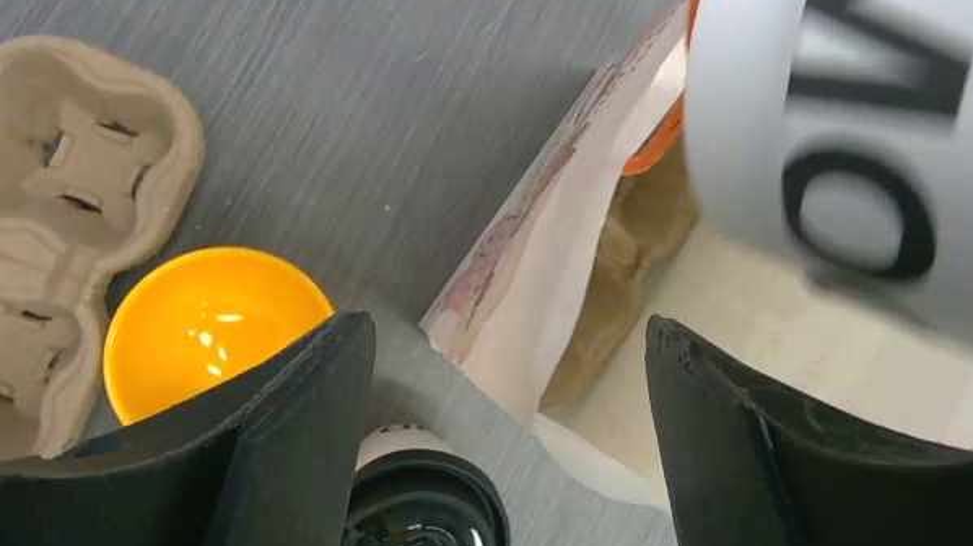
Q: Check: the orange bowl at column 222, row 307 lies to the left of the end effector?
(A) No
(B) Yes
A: (B) Yes
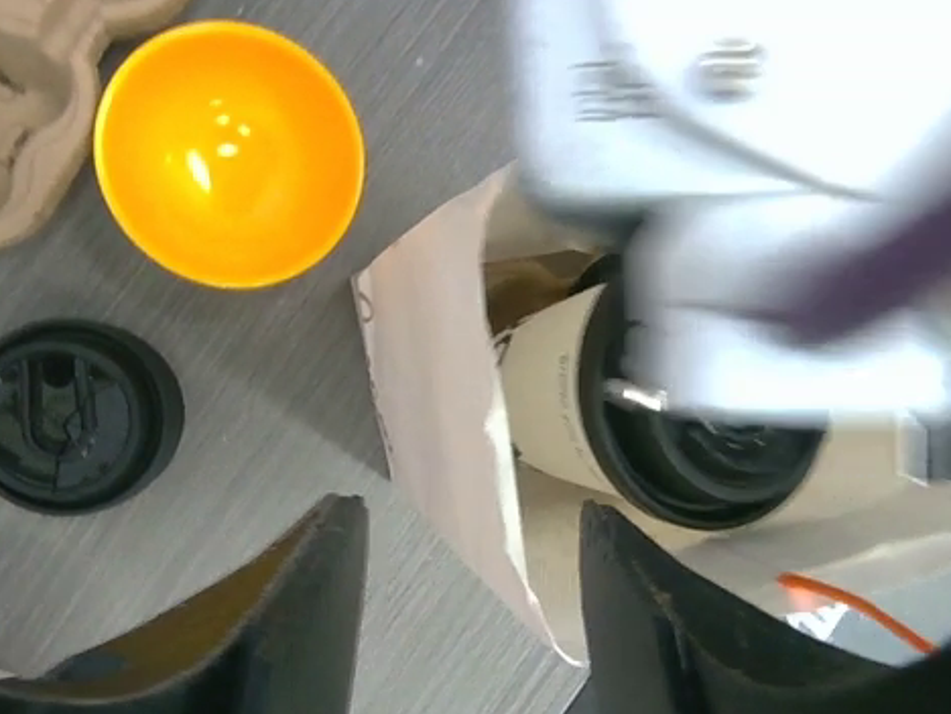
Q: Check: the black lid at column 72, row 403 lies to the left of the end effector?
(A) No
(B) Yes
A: (B) Yes
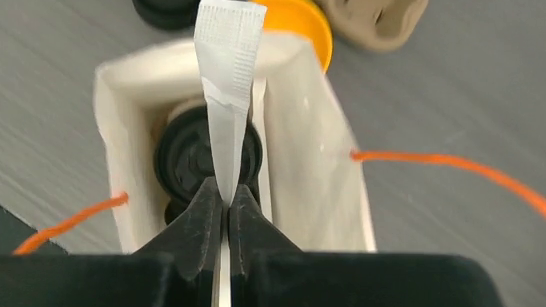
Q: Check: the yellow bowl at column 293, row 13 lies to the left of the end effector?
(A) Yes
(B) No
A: (B) No
